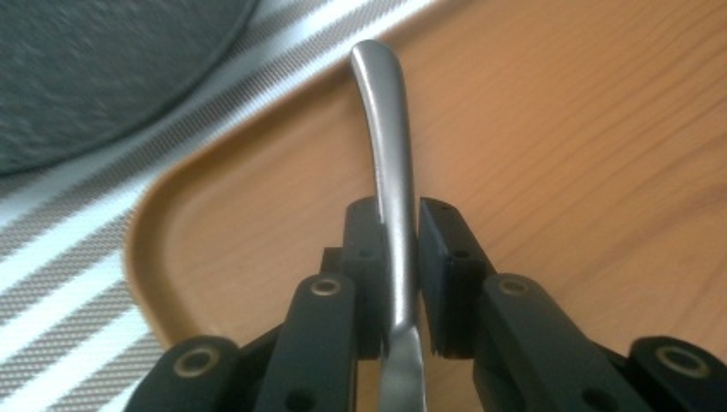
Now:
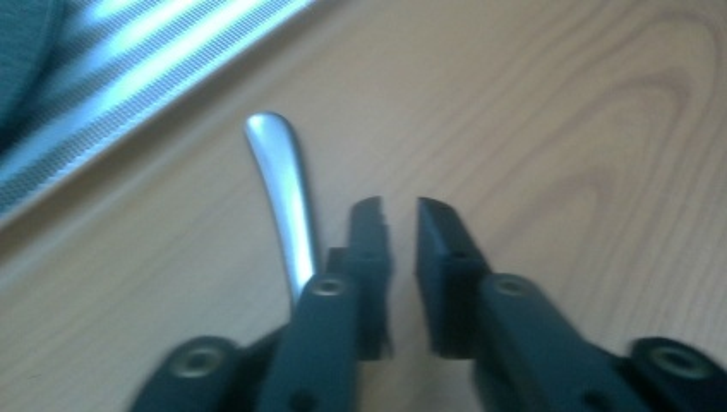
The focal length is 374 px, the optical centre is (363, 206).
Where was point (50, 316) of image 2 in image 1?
[251, 220]
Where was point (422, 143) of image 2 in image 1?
[581, 126]
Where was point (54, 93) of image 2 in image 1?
[249, 25]
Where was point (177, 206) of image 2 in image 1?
[355, 146]
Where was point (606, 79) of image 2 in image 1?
out of view
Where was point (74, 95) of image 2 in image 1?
[266, 29]
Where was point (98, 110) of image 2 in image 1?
[286, 46]
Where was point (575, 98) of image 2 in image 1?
out of view
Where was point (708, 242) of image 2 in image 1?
out of view
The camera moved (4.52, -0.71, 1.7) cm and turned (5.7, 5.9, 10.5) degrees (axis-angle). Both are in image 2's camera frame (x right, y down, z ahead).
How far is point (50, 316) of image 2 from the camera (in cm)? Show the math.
Match in image 1: (251, 220)
Lens distortion: small
With the camera's turn undone = (251, 220) rotated by (-5.7, -5.9, -10.5) degrees = (214, 283)
Disparity in x = 214 - 50 = 164 px
Pixels from centre = 214 - 363 = -149 px
Depth = (focal length * move right - pixels from centre * move ahead) / disparity = (374 * 4.52 - (-149) * 1.7) / 164 = (1690.48 - (-253.3)) / 164 = 1943.78 / 164 = 11.9 cm
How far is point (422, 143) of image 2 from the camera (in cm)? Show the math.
Match in image 1: (581, 126)
Lens distortion: small
With the camera's turn undone = (581, 126) rotated by (-5.7, -5.9, -10.5) degrees = (515, 135)
Disparity in x = 515 - 422 = 93 px
Pixels from centre = 515 - 363 = 152 px
Depth = (focal length * move right - pixels from centre * move ahead) / disparity = (374 * 4.52 - 152 * 1.7) / 93 = (1690.48 - 258.4) / 93 = 1432.08 / 93 = 15.4 cm
